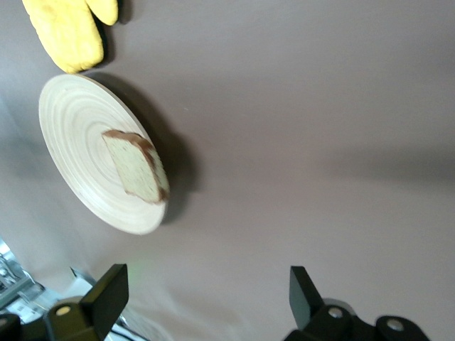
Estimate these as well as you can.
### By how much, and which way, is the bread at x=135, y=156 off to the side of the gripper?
Left by 11.8 centimeters

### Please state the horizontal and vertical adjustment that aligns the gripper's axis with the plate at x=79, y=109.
Left by 23.8 centimeters and up by 12.9 centimeters

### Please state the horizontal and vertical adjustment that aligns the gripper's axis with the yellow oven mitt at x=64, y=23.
Left by 20.3 centimeters and up by 23.1 centimeters

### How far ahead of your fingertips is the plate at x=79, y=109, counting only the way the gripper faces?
Roughly 31.5 centimeters

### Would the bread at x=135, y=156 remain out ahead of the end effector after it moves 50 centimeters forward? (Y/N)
N

